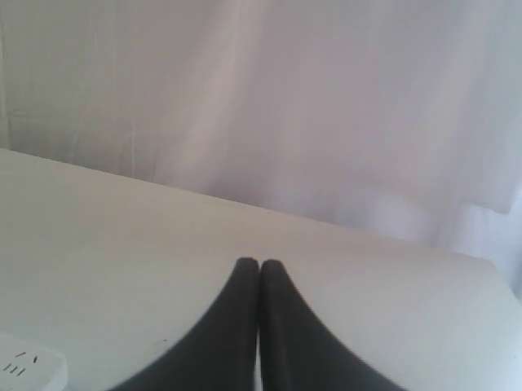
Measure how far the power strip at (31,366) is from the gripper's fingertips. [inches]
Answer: 11.7
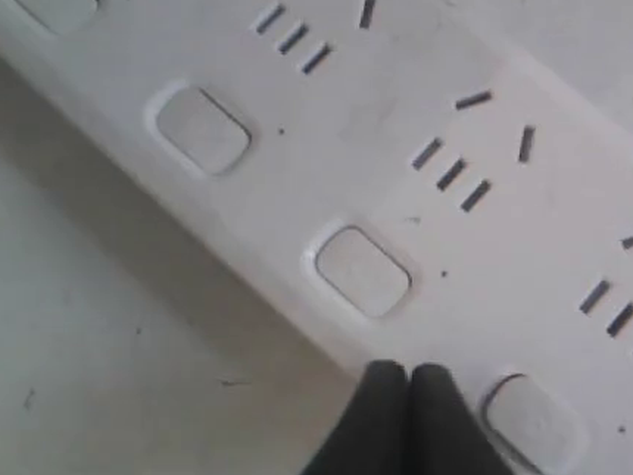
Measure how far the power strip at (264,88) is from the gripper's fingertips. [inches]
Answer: 2.9
